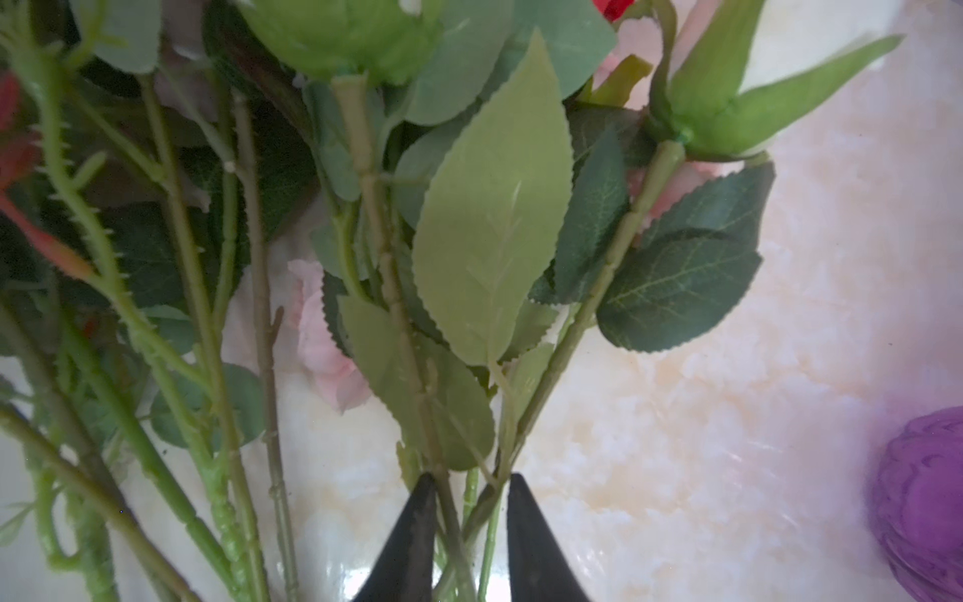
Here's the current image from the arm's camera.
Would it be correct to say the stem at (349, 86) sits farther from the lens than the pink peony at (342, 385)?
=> No.
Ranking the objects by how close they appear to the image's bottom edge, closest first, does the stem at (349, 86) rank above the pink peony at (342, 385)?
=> No.
